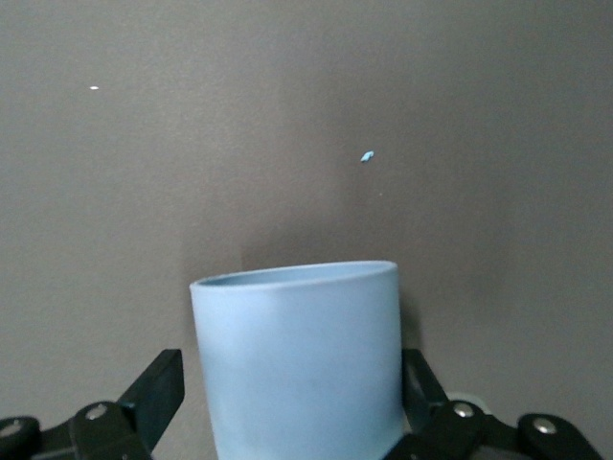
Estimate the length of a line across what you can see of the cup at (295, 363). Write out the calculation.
Real size ≈ 7.0 cm
Edges: (202, 368), (400, 358)
Apparent size = √((400 − 202)² + (368 − 358)²) = 198 px
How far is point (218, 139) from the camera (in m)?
0.193
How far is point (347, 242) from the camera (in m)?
0.185
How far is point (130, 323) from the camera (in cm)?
18.1
